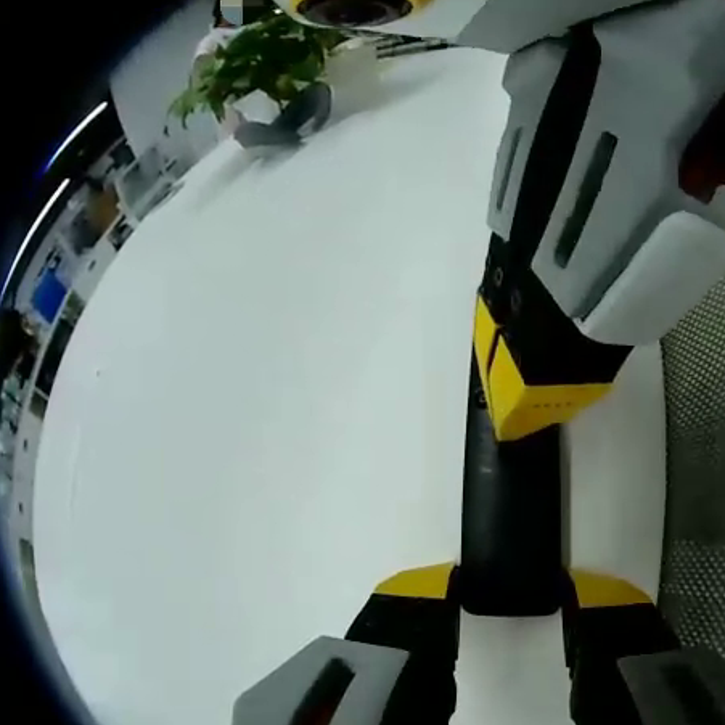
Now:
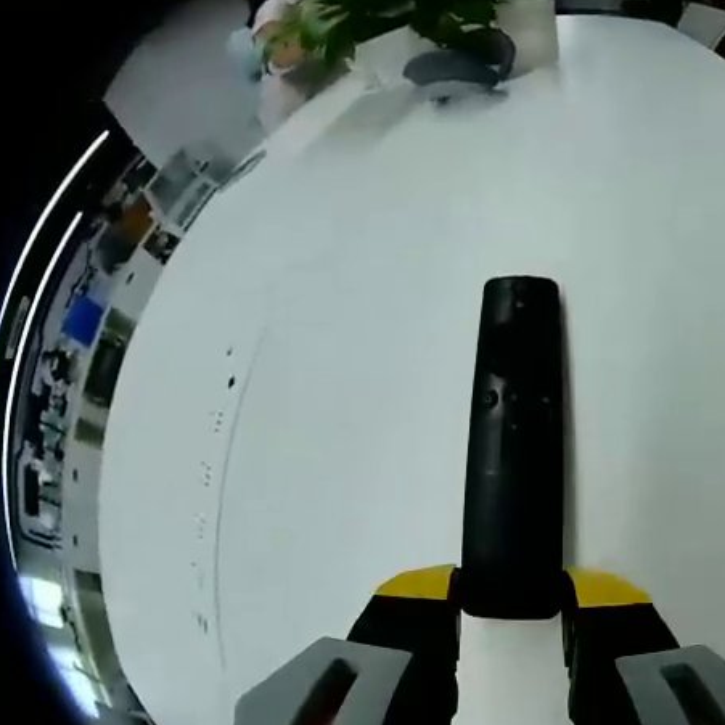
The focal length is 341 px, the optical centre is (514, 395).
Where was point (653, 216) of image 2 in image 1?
[259, 253]
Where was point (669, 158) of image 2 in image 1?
[323, 192]
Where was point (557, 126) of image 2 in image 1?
[283, 180]
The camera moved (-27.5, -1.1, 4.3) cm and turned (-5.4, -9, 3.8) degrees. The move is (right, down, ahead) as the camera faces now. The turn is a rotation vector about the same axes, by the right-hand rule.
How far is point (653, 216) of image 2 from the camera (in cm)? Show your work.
In image 1: (259, 253)
Lens distortion: too large to triangulate
Depth by eye: about 18.3 cm
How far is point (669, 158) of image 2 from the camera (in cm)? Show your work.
In image 1: (323, 192)
Lens distortion: too large to triangulate
Depth by eye: about 20.1 cm
